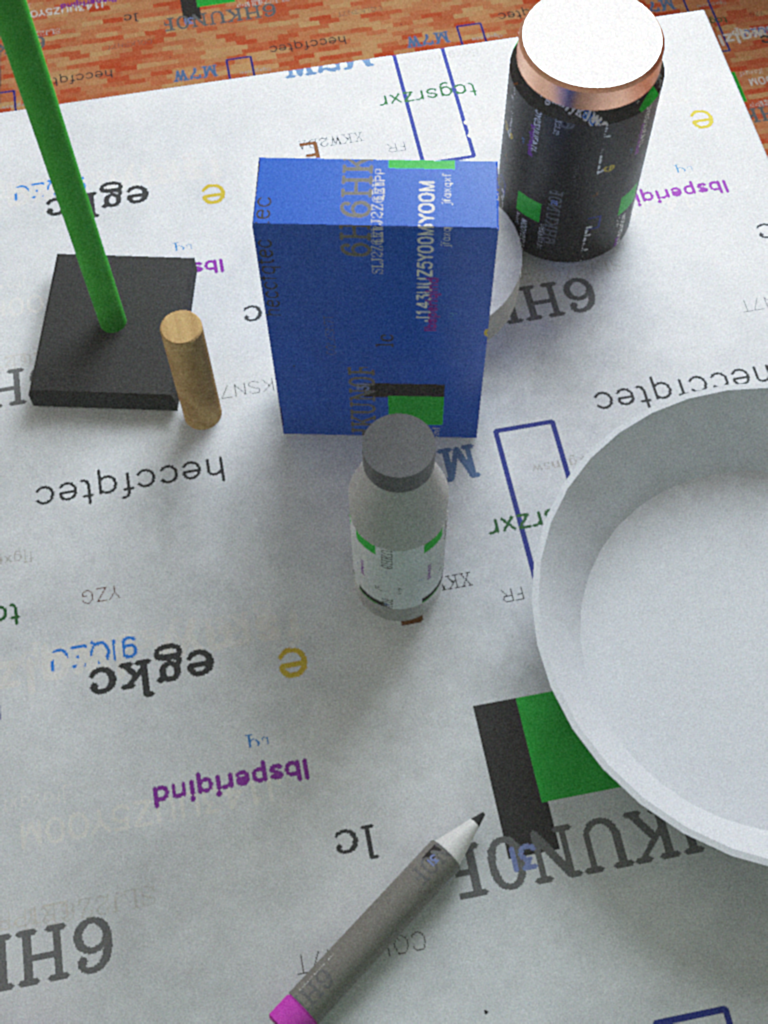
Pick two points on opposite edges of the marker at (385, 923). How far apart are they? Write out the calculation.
Real size ~ 1.8 cm
Endpoints: (368, 907), (398, 936)
Size in pixels = sqrt((398 - 368)**2 + (936 - 907)**2) = 42 px
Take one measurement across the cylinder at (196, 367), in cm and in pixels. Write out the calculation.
Real size ~ 2.0 cm
Endpoints: (172, 375), (211, 364)
Size in pixels = sqrt((211 - 172)**2 + (375 - 364)**2) = 41 px
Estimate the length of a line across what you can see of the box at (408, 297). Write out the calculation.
Real size ~ 10.1 cm
Endpoints: (262, 295), (490, 299)
Size in pixels = sqrt((490 - 262)**2 + (299 - 295)**2) = 228 px
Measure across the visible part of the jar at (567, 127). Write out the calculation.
Real size ~ 7.5 cm
Endpoints: (503, 121), (650, 136)
Size in pixels = sqrt((650 - 503)**2 + (136 - 121)**2) = 148 px
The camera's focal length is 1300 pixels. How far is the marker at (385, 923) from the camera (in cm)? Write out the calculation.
Distance from the camera = focal length * real size / size in pixels = 1300 * 1.8 / 42 = 55.7 cm
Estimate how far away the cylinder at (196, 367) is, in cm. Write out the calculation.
Distance from the camera = focal length * real size / size in pixels = 1300 * 2.0 / 41 = 63.4 cm
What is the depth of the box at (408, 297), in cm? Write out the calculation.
Distance from the camera = focal length * real size / size in pixels = 1300 * 10.1 / 228 = 57.6 cm
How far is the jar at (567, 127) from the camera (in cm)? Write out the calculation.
Distance from the camera = focal length * real size / size in pixels = 1300 * 7.5 / 148 = 65.9 cm
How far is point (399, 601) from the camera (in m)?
0.612
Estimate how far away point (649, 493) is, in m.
0.656
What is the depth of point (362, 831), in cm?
58.6
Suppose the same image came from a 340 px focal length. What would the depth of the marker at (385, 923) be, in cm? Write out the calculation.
Distance from the camera = focal length * real size / size in pixels = 340 * 1.8 / 42 = 14.6 cm
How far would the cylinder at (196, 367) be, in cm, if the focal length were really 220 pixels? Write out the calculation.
Distance from the camera = focal length * real size / size in pixels = 220 * 2.0 / 41 = 10.7 cm
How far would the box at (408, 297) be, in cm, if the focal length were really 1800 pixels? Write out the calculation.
Distance from the camera = focal length * real size / size in pixels = 1800 * 10.1 / 228 = 79.7 cm
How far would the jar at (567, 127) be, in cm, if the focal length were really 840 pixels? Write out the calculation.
Distance from the camera = focal length * real size / size in pixels = 840 * 7.5 / 148 = 42.6 cm
